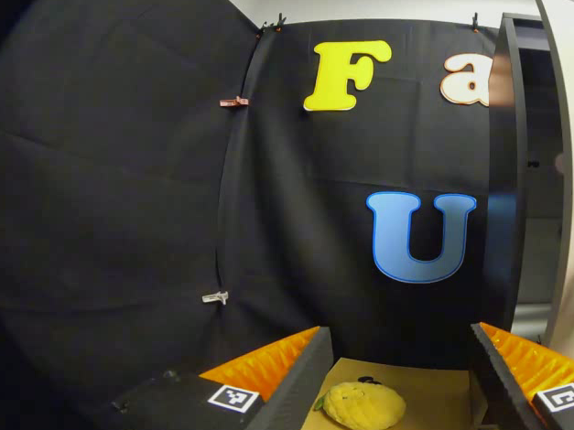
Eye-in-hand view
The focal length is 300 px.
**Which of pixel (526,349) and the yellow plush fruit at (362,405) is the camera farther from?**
yellow plush fruit at (362,405)

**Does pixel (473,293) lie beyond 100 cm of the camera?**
No

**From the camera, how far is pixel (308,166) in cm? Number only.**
92.4

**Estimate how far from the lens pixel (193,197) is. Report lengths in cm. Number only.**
90.6

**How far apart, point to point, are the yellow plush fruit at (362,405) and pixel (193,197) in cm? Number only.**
78.5

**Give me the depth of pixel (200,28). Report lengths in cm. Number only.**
78.2

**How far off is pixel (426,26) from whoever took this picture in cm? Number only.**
76.6

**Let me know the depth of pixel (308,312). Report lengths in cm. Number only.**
93.5

